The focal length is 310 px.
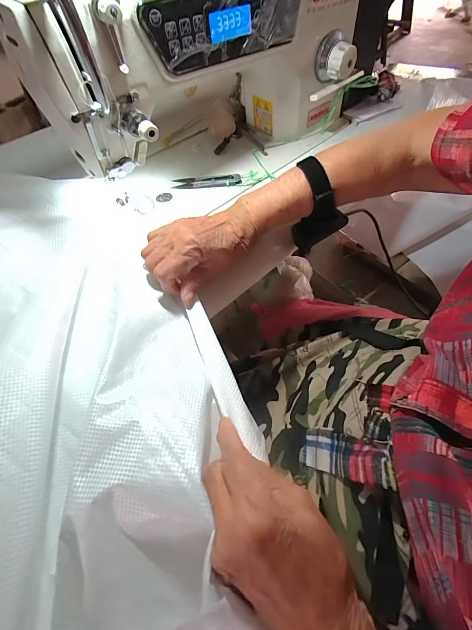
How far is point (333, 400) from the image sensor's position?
399 millimetres

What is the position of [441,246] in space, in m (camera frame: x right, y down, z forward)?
(0.411, -0.138, 0.573)

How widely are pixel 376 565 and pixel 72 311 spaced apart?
34.5cm

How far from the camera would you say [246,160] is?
0.448 meters

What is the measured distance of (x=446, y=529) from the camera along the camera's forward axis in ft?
0.602

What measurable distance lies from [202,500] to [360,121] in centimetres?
55.2

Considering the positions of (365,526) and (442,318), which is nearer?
(442,318)

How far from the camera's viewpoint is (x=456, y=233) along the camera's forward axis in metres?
0.560

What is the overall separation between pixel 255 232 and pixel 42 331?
21.8cm

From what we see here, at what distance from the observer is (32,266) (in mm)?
317

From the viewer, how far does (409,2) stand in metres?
1.200

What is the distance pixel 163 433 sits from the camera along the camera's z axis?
24.3 centimetres

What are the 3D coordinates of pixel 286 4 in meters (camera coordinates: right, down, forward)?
(0.055, -0.334, 0.294)

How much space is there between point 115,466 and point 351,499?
21.7 centimetres

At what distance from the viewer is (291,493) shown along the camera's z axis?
0.724ft

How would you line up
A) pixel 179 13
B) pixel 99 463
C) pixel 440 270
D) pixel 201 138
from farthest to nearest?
1. pixel 440 270
2. pixel 201 138
3. pixel 179 13
4. pixel 99 463

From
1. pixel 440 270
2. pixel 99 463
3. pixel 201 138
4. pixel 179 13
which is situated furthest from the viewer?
pixel 440 270

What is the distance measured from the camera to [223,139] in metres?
0.460

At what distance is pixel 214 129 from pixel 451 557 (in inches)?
21.00

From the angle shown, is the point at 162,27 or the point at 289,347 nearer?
the point at 162,27

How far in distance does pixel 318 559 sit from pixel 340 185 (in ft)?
1.006

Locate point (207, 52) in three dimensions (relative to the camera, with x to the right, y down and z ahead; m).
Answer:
(-0.029, -0.272, 0.296)

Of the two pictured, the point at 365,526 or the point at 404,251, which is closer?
the point at 365,526
